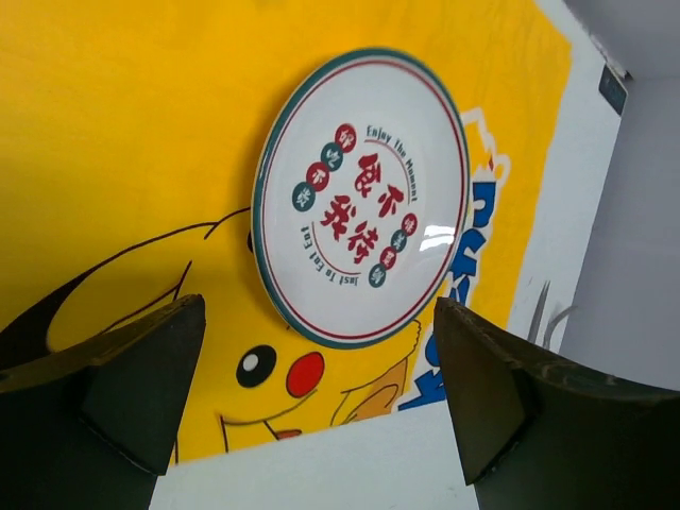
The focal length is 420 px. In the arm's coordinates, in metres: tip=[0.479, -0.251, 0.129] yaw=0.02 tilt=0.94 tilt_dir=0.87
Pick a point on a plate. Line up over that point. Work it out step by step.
Plate: at (362, 181)
Going straight down, the gripper lands at: (193, 256)
Offset right in the image ≈ 0.122 m
Offset up in the image ≈ 0.037 m
Image right, in the arm's axes = (cos(yaw), sin(yaw)) = (cos(0.02), sin(0.02)) = (1.000, 0.020)
Image up, in the arm's axes = (-sin(yaw), cos(yaw)) = (-0.020, 1.000)
Move = offset right · image right + offset up · image up = 0.122 · (1.000, 0.020) + 0.037 · (-0.020, 1.000) = (0.121, 0.039) m
New position = tip + move = (0.479, -0.251) + (0.121, 0.039) = (0.600, -0.212) m
Distance to move = √(0.121² + 0.039²) = 0.127 m
Lined up before the move (within 0.02 m)? 0.127 ≥ 0.02, so no
